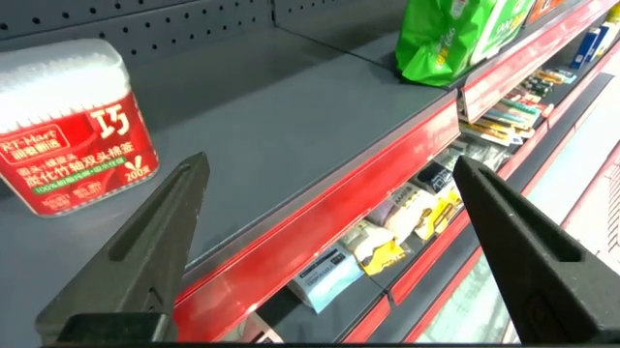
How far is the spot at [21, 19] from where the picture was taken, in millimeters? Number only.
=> 312
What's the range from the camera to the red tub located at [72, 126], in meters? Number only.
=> 0.185
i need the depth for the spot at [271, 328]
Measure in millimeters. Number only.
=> 526
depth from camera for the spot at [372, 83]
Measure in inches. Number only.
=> 13.3
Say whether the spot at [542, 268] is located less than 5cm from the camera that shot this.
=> no
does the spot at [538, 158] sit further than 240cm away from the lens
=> no
